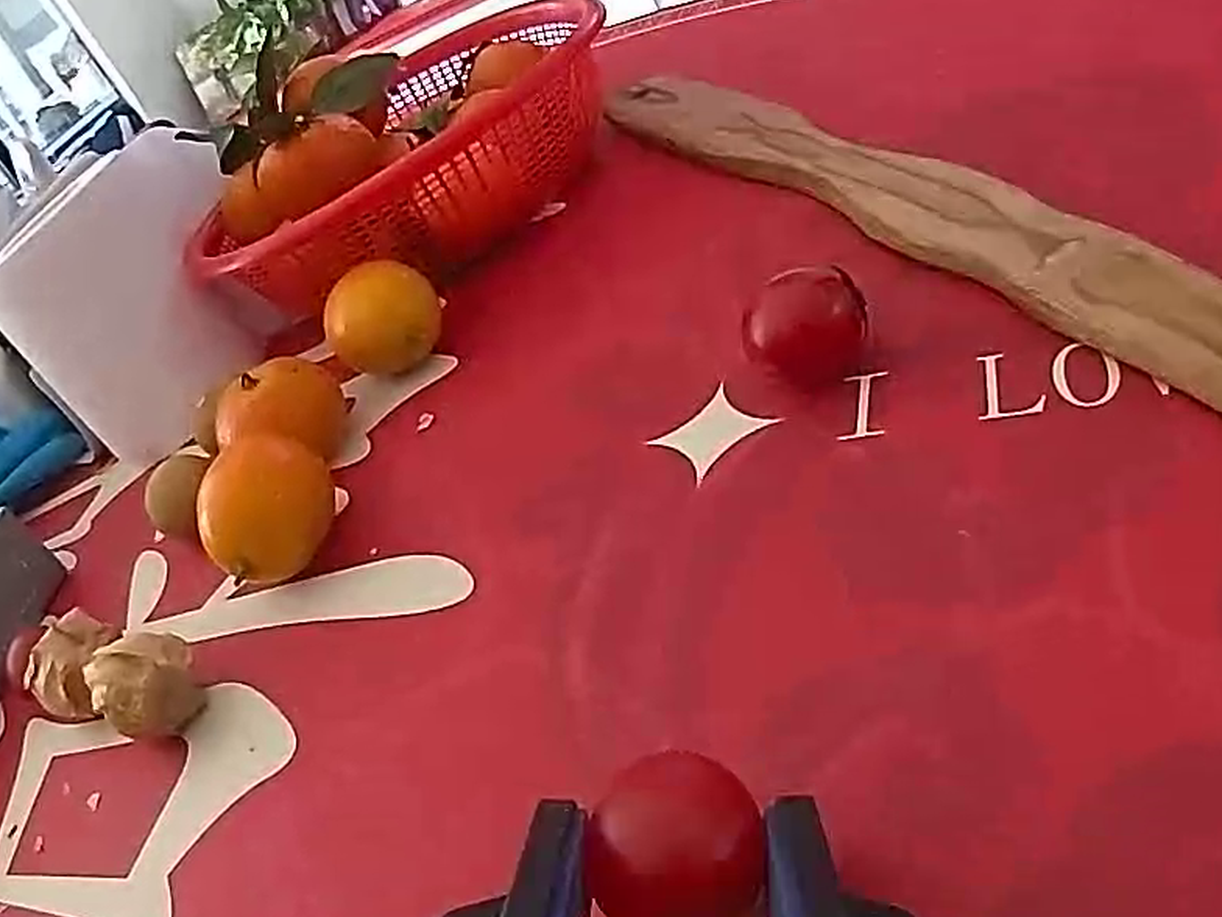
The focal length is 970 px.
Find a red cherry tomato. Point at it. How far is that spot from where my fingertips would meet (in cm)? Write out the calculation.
Where the fingertips would meet: at (682, 845), depth ~ 12.9 cm
Red cherry tomato: at (678, 861), depth ~ 10.8 cm
Ahead = object depth - fingertip depth = 10.8 - 12.9 = -2.1 cm
Right of the fingertips ~ -0.1 cm
Down from the fingertips ~ -0.4 cm
Straight-line distance = sqrt(ahead**2 + right**2 + down**2) = sqrt((-2.1)**2 + (-0.1)**2 + (-0.4)**2) = 2.1 cm
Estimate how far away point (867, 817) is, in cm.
13.0
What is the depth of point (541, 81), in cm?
25.2
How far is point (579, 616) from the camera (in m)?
0.179
